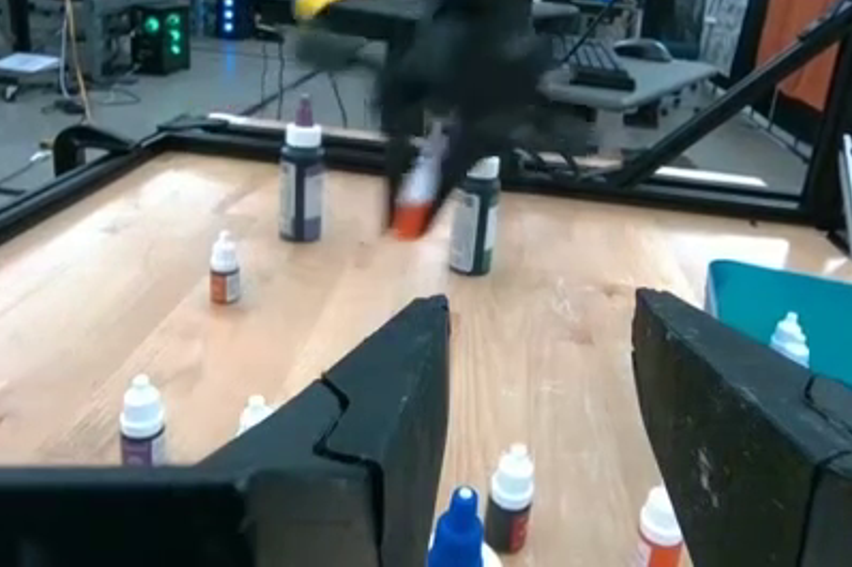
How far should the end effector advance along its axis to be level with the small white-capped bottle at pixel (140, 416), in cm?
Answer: 15.6cm
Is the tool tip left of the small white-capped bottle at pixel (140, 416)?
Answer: no
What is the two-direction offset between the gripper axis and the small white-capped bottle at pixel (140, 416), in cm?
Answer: left 15.8cm, down 14.4cm
